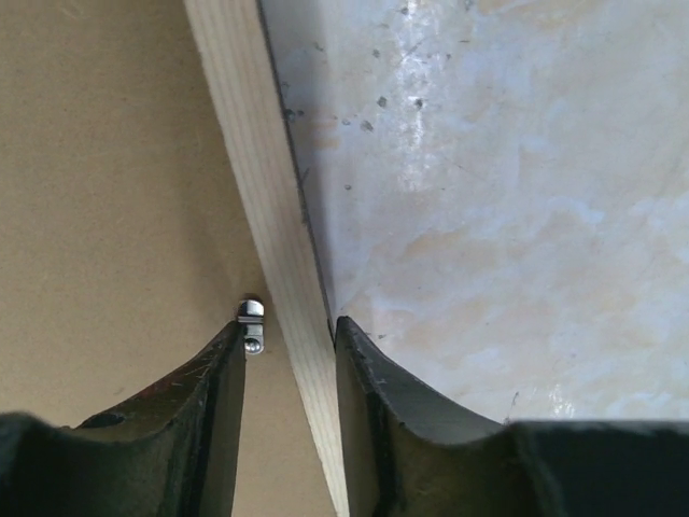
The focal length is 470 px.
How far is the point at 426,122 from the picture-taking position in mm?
131

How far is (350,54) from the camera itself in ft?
0.393

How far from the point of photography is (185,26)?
109 mm

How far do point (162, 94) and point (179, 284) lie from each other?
6.0cm

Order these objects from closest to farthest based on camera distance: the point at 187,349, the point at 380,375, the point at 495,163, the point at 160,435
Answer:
the point at 160,435 < the point at 380,375 < the point at 495,163 < the point at 187,349

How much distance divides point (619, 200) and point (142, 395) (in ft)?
0.480

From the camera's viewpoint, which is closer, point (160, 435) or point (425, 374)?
point (160, 435)

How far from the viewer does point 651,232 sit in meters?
0.158

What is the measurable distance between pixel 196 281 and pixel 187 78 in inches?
2.47

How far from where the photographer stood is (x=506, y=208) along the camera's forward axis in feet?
0.486

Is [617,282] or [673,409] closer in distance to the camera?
[617,282]

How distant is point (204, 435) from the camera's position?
0.064m

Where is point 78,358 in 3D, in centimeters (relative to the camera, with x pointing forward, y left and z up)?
(15.8, 9.6, -3.6)

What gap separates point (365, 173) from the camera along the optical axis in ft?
0.449

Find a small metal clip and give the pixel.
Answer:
(251, 316)

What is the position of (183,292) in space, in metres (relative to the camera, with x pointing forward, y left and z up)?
(0.149, 0.053, -0.011)

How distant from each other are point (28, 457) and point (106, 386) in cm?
15.6

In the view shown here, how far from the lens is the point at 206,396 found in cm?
8.4
